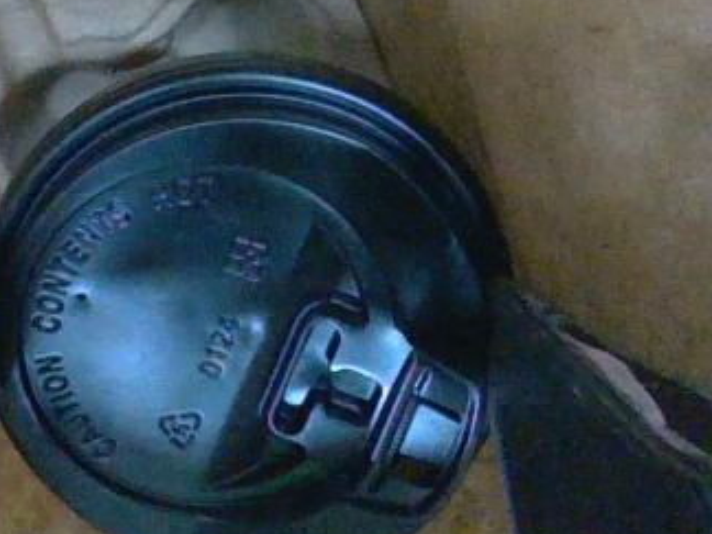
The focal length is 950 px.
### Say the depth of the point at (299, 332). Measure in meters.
0.145 m

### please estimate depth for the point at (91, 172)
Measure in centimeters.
13.7 cm

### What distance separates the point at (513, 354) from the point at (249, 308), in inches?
1.5 in

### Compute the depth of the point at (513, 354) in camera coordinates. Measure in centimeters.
13.5 cm

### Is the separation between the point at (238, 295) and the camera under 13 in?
Yep

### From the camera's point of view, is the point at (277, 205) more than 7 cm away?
Yep

